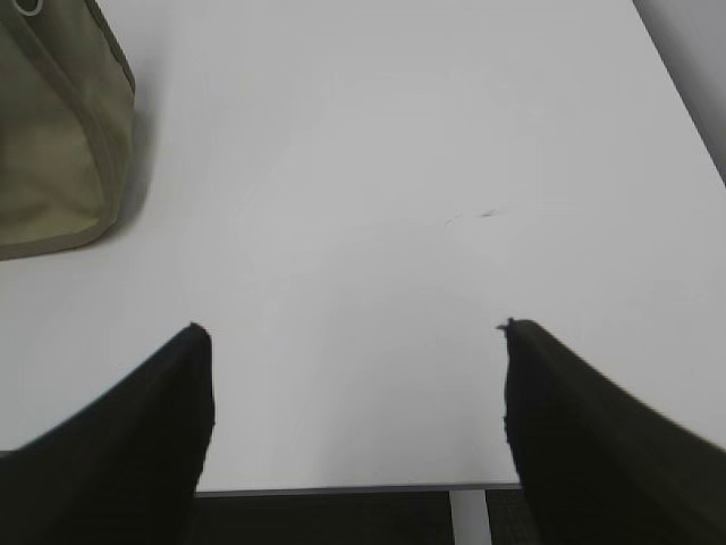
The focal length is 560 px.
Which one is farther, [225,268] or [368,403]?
[225,268]

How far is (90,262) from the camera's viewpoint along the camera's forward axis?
38.0 cm

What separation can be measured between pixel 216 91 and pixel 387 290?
0.238 m

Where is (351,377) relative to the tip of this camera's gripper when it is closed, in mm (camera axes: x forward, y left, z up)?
(206, 7, -48)

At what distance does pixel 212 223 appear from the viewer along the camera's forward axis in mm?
394

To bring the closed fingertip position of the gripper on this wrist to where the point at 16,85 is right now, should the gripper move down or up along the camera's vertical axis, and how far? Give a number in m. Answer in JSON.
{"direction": "up", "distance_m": 0.119}

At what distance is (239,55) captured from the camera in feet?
1.617

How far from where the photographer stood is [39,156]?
1.133ft

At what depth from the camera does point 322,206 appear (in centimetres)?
39.8

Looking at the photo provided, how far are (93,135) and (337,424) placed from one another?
0.754 ft

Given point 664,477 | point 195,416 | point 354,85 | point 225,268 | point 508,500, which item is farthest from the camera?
point 354,85

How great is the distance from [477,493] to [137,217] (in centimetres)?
28.8

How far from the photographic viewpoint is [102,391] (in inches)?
13.05

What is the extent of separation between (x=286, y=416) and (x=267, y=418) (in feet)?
0.036

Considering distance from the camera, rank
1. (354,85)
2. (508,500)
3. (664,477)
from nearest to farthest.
(664,477) < (508,500) < (354,85)

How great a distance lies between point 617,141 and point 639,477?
0.402 meters

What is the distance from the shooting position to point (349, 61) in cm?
48.3

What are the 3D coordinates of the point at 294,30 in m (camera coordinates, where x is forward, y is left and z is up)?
(0.509, 0.065, 0.202)

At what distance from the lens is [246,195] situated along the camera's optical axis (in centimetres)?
40.6

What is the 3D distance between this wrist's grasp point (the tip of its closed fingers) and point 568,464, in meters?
0.047

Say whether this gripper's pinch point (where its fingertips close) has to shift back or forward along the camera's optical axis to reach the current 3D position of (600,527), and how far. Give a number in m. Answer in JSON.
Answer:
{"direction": "back", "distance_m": 0.043}

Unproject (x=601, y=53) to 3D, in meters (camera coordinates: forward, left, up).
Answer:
(0.476, -0.200, 0.168)

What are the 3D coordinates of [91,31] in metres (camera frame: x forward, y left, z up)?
(0.377, 0.184, 0.148)

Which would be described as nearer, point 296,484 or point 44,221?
point 296,484

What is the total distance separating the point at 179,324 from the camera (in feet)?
1.156

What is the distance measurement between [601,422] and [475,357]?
255 millimetres
